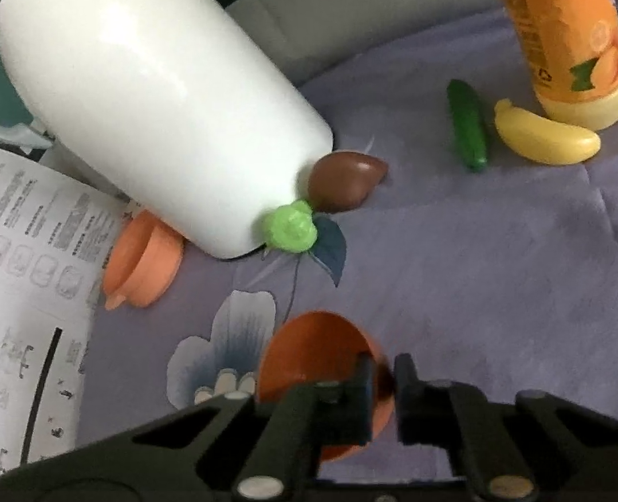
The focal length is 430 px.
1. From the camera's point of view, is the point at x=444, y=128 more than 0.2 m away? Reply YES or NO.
YES
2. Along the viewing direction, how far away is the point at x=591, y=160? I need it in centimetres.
17.0
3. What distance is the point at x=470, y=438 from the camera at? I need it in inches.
2.6
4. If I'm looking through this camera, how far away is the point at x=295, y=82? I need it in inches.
14.0
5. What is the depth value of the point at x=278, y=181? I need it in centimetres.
28.3
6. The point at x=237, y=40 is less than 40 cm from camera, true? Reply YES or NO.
YES
